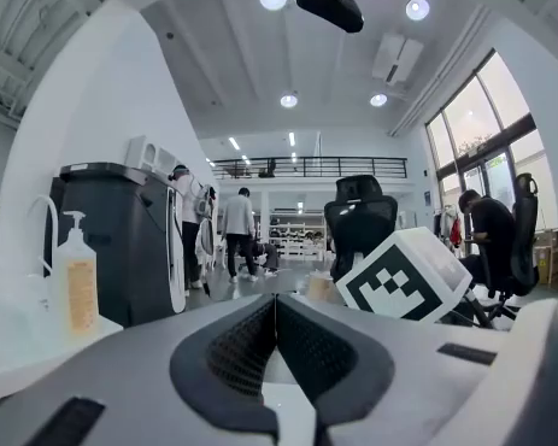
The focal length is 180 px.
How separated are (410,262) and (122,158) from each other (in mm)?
2588

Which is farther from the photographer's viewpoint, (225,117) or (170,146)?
(225,117)

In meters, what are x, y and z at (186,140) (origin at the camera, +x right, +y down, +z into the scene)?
(-1.719, -1.506, 2.928)

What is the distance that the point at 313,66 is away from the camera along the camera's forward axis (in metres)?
4.238

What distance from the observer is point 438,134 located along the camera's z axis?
405.0cm

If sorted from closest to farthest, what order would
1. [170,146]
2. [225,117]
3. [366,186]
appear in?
[366,186], [170,146], [225,117]

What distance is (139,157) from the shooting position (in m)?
1.738

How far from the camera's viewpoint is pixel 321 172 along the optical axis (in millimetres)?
6097

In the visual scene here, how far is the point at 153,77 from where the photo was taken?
1.816m

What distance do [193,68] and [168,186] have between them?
574.3cm

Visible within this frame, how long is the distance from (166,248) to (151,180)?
1.260 ft

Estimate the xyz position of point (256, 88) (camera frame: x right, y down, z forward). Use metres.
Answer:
(-0.755, -4.479, 5.116)

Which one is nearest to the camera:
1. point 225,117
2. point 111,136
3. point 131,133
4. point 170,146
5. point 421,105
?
point 111,136

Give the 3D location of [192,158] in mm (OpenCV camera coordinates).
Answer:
(-1690, -1236, 3189)

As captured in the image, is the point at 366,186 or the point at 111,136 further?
the point at 111,136

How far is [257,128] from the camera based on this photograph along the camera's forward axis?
594.2 cm

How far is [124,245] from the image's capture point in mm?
633

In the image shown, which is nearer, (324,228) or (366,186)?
(366,186)

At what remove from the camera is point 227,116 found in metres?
5.860

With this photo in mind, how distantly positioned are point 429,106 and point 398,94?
101.9cm

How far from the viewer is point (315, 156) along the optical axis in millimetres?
6467

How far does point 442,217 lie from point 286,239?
459.0 cm

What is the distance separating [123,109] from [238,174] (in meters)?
5.145
